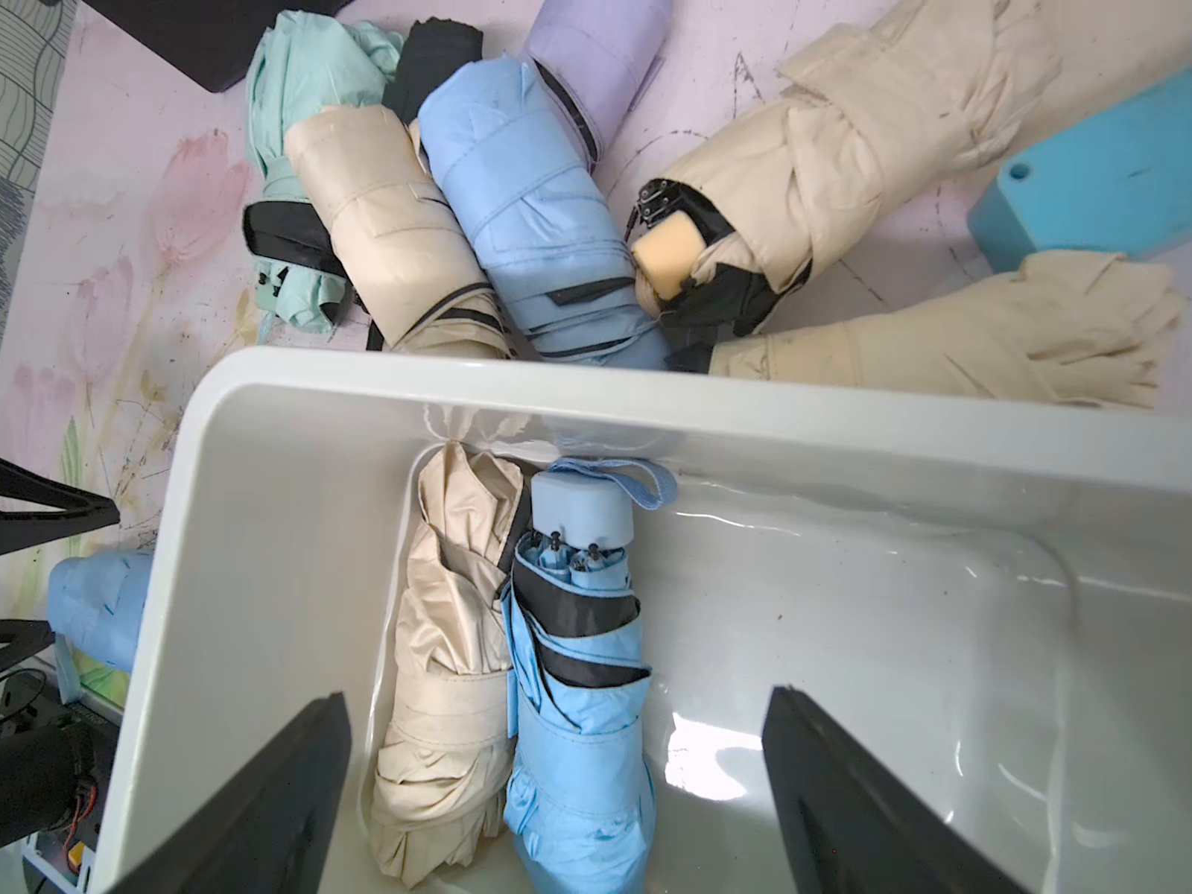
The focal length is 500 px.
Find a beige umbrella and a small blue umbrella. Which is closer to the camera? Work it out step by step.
Beige umbrella: at (401, 246), depth ≈ 22.2 cm
Small blue umbrella: at (580, 814), depth ≈ 18.4 cm
Compare the depths: 18.4 < 22.2
Closer to the camera: small blue umbrella
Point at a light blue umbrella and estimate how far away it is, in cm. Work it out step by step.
Position in the image: (510, 172)
Edges: (480, 262), (602, 196)
Apparent size = √((602 − 480)² + (262 − 196)²) = 139 px
True size ≈ 6.2 cm
Depth = focal length × true size / apparent size = 500 × 6.2 / 139 = 22.3 cm
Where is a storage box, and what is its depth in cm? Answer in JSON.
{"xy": [997, 572], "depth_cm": 19.6}
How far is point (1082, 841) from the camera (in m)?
0.15
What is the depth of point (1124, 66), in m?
0.20
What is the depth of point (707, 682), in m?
0.23
